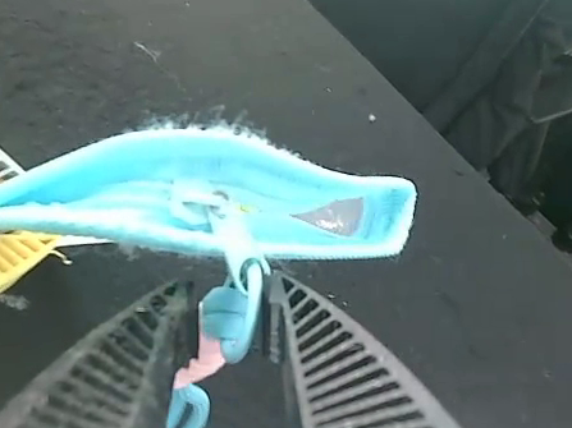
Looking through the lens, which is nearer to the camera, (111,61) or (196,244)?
(196,244)

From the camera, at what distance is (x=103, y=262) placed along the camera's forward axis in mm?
300

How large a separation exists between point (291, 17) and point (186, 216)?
0.379 metres

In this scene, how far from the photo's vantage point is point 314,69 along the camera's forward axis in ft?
1.494

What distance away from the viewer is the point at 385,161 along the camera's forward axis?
43.2 cm

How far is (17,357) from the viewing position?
262 mm

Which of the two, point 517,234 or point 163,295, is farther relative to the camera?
point 517,234

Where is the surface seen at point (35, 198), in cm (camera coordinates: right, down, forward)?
(-6.7, -0.4, 15.1)

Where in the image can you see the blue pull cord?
(232,321)

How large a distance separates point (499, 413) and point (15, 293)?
27.8cm

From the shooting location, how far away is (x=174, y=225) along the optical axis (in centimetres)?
13.9

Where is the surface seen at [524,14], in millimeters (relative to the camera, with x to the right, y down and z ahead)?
(247, -208, 619)

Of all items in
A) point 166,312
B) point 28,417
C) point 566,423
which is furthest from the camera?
point 566,423

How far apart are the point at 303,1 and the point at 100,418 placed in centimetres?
46.4

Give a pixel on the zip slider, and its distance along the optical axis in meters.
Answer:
[214, 206], 0.144 meters

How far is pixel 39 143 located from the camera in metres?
0.316

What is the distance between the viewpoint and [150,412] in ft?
0.324

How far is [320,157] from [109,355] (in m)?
0.317

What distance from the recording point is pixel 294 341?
10.7 cm
